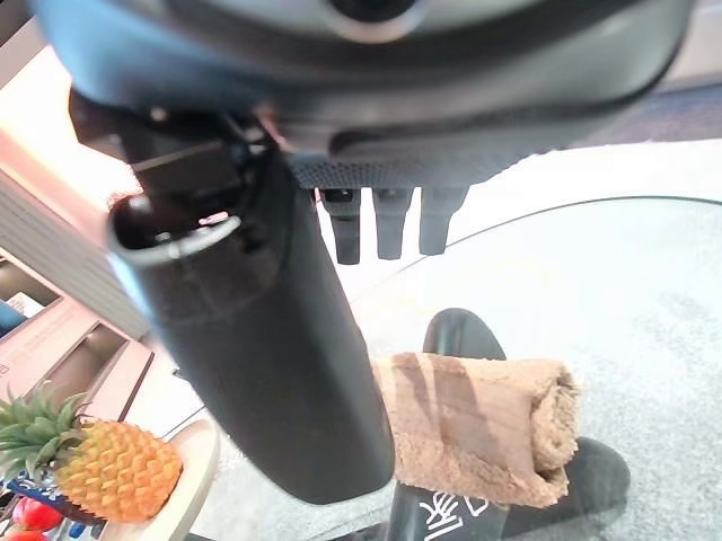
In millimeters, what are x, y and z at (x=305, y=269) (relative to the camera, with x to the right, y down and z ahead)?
(-11, -2, 68)

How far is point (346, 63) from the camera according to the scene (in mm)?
47

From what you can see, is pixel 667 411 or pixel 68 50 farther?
pixel 667 411

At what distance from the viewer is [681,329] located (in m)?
0.51

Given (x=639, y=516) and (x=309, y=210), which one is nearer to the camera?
(x=309, y=210)

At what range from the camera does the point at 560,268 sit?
2.455 ft

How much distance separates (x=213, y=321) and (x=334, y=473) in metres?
0.06

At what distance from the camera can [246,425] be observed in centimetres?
7.8

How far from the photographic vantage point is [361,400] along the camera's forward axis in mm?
87

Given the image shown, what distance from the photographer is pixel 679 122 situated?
2.627 feet

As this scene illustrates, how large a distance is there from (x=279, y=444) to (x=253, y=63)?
0.08m

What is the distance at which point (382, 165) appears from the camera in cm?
6.8

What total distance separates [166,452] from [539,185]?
1.09m

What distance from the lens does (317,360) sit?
7.4 centimetres

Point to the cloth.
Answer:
(485, 423)

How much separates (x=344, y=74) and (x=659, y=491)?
1.922ft

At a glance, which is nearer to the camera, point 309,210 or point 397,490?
point 309,210

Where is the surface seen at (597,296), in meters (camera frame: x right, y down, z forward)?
(0.449, 0.032, 0.643)
